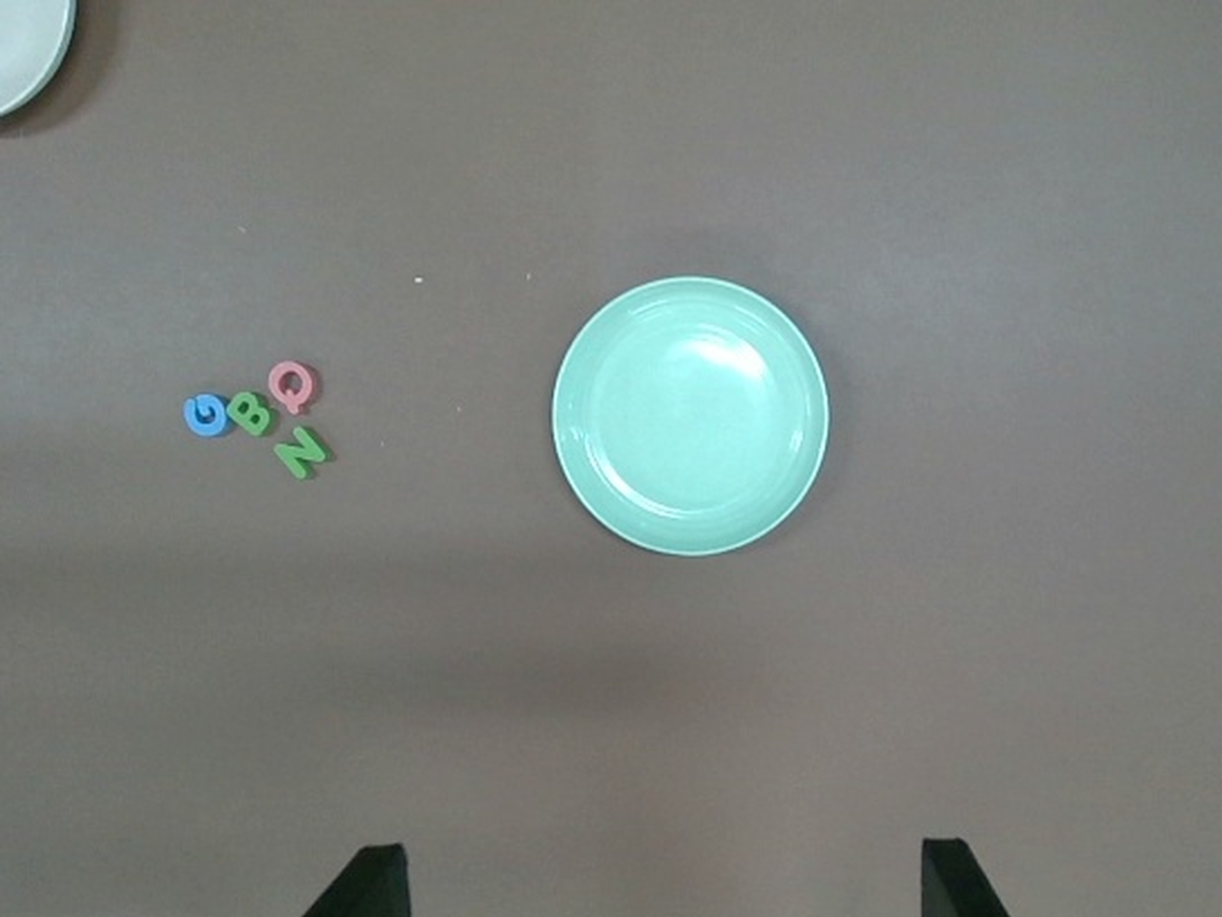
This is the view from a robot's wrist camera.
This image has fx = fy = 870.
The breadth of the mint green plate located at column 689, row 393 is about 19.9 centimetres.
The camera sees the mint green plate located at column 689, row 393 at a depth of 64.2 centimetres.
